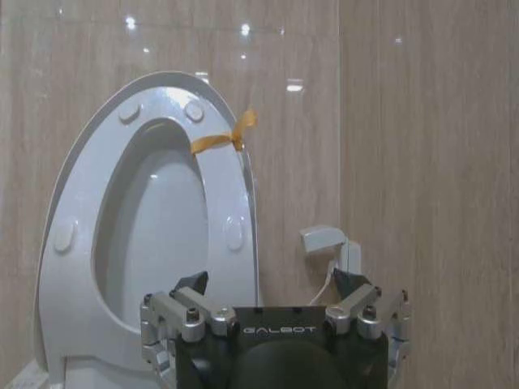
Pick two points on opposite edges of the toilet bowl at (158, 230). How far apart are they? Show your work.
Actual size ≈ 37.1 cm
Opposite edges: (45, 230), (255, 230)
Size in pixels = 255 - 45 = 210 px
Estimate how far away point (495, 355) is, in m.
0.344
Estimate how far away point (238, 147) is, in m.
0.514
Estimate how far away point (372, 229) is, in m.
0.685
